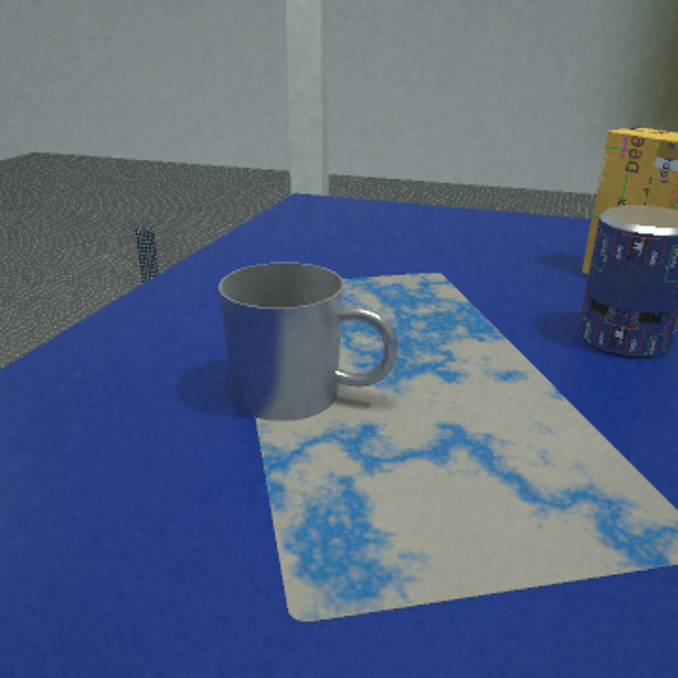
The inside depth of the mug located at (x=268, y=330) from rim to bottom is 8.4cm.
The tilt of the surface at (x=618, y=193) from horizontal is 90 degrees.
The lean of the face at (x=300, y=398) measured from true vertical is 3 degrees.
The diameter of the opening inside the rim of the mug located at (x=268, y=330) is 8.3cm.
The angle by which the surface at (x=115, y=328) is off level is 0 degrees.
